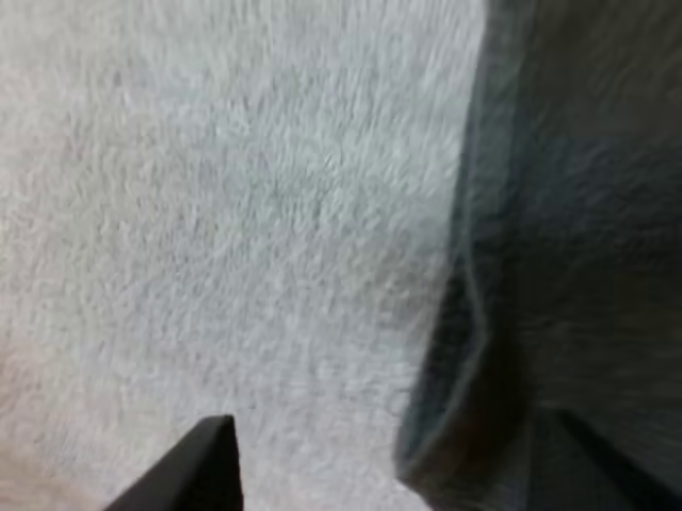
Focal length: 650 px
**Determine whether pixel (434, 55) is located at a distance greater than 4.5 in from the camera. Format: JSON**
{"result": true}

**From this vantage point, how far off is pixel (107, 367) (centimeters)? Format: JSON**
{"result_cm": 26.9}

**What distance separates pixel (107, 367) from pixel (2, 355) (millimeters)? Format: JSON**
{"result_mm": 67}

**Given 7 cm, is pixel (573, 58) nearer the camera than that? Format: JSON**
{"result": false}

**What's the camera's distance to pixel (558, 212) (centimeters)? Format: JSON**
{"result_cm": 16.9}

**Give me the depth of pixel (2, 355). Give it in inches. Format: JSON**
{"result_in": 11.8}

